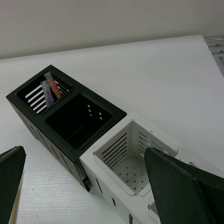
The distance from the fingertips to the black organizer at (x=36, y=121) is 18.3 cm.
